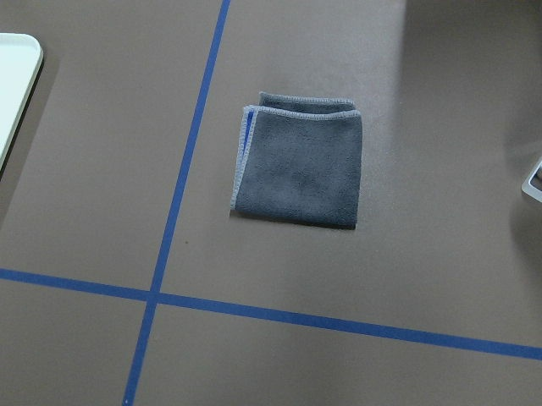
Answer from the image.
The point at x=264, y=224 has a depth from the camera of 0.389 metres.
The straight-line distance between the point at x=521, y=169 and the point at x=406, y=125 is 0.117 metres.
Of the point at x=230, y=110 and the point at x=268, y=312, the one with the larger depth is the point at x=230, y=110.
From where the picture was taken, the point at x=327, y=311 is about 0.358 metres away.
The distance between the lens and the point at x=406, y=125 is 0.408 metres.
